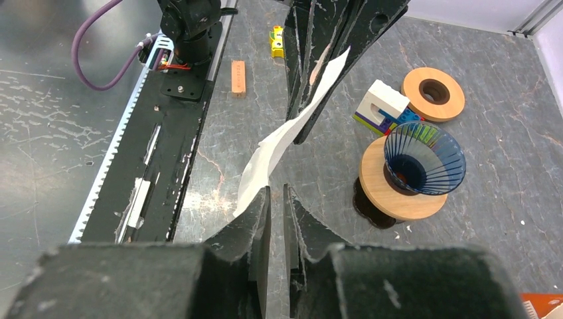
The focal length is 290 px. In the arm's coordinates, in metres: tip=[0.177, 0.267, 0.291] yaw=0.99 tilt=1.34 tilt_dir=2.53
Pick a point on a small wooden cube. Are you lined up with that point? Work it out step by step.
Small wooden cube: pixel (237, 66)
Going straight down, the gripper lands at: (254, 260)
Error right in the picture ≈ -0.043 m
Error up in the picture ≈ 0.338 m
Picture right, in the arm's axes = (cos(yaw), sin(yaw)) = (cos(0.99), sin(0.99)) = (0.549, 0.836)
Picture up, in the arm's axes = (-sin(yaw), cos(yaw)) = (-0.836, 0.549)
Move = error right × picture right + error up × picture up = -0.043 × (0.549, 0.836) + 0.338 × (-0.836, 0.549) = (-0.306, 0.150) m
New position = tip + move = (0.177, 0.267) + (-0.306, 0.150) = (-0.129, 0.417) m
Distance to move = √((-0.306)² + 0.150²) = 0.341 m
Lined up (within 0.02 m)? 0.341 ≥ 0.02, so no
